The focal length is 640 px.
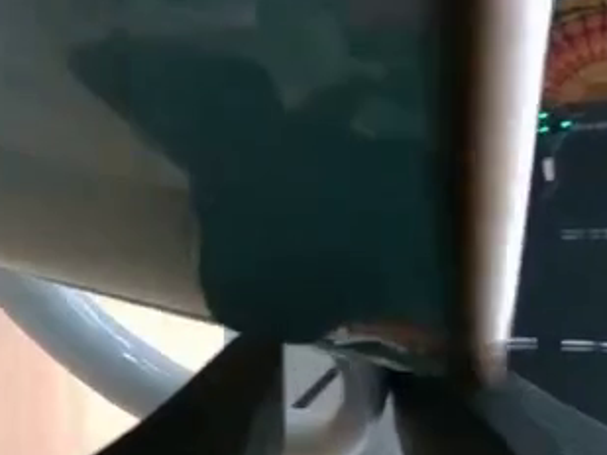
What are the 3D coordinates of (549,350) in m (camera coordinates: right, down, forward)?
(1.301, 0.651, 3.423)

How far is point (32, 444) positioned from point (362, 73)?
141 millimetres

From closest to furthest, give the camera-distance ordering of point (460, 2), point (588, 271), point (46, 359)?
point (460, 2)
point (46, 359)
point (588, 271)

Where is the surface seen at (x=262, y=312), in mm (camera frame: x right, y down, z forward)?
(-5, 11, 83)

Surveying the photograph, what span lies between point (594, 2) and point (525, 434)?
329.3 centimetres

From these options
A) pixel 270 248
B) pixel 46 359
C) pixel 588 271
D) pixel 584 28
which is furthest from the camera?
pixel 588 271

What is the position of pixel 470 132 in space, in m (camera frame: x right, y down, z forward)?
(0.016, -0.009, 0.063)

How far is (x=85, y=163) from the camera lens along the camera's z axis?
0.077 meters

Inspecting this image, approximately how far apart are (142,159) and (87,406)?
127 mm

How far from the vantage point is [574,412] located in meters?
0.070

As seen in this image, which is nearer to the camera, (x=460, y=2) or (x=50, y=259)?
(x=460, y=2)

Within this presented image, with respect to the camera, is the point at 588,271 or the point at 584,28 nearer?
the point at 584,28

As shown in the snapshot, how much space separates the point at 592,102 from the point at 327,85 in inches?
128.92

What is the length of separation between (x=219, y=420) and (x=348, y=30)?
0.137 feet

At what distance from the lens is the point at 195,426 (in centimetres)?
6.5

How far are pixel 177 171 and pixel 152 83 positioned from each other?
0.43 inches

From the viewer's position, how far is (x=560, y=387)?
345.0cm

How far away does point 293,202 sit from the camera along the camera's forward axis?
0.073 meters

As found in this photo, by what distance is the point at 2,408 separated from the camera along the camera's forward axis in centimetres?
15.1

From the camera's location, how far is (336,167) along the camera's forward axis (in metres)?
0.069

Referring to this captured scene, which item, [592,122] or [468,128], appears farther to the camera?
[592,122]

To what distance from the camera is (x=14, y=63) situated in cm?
7.1

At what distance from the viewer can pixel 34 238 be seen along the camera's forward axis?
8.7 centimetres
